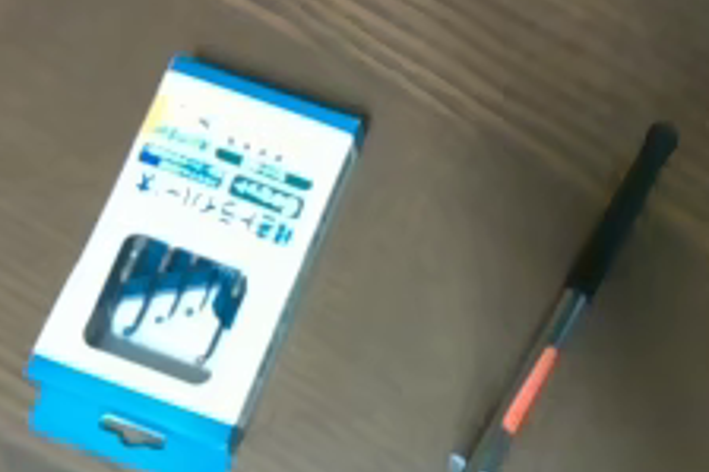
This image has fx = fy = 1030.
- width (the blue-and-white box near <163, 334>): 7.8 centimeters
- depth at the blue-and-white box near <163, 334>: 37.2 centimeters
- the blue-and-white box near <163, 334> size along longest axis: 14.9 centimeters
